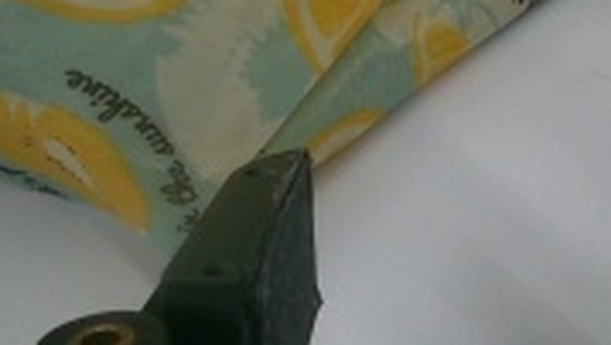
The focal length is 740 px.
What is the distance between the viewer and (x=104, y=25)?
133mm

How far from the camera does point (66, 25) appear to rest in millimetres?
133

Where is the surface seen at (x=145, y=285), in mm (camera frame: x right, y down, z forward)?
(-33, 24, 168)

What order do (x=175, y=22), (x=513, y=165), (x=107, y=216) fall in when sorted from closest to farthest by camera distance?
(x=175, y=22) < (x=513, y=165) < (x=107, y=216)

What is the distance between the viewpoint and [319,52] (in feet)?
0.480

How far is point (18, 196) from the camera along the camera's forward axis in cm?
19.2

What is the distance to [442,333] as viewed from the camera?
0.142 meters

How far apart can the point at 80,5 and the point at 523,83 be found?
0.093 metres

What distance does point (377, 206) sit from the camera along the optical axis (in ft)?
0.525

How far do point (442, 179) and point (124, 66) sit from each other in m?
0.067

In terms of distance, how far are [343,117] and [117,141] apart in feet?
0.148

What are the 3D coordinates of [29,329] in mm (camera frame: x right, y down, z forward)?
(-58, 34, 171)

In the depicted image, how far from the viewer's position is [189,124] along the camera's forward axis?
0.139m

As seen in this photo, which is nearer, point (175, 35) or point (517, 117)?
point (175, 35)

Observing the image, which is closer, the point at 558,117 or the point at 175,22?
the point at 175,22

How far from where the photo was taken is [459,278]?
0.480ft

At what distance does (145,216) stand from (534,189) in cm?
7.7

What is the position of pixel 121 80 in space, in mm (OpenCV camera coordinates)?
(-31, -16, 135)

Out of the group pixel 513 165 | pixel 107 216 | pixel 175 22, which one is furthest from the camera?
pixel 107 216

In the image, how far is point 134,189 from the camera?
0.469 ft

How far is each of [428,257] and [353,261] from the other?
1.6 centimetres

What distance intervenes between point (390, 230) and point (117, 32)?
65mm
